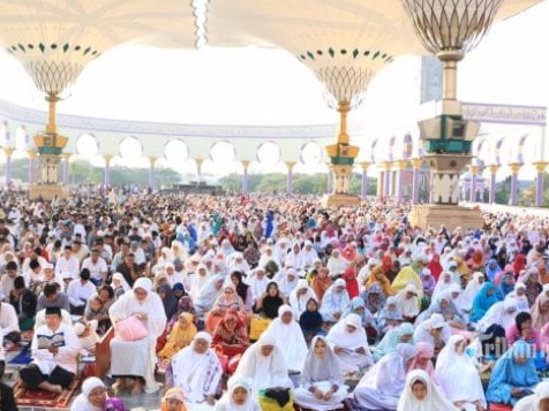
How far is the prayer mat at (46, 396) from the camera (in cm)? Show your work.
Endpoints: (13, 389), (77, 386)
True span ≈ 36.1 cm
Span in the image = √((77 − 13)² + (389 − 386)²) = 64 px
Focal length ≈ 720 px
Depth = focal length × true span / span in the image = 720 × 36.1 / 64 = 406.1 cm
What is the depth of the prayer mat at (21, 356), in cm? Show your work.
Endpoints: (9, 364), (29, 348)
True span ≈ 16.9 cm
Span in the image = √((29 − 9)² + (364 − 348)²) = 26 px
Depth = focal length × true span / span in the image = 720 × 16.9 / 26 = 468.0 cm
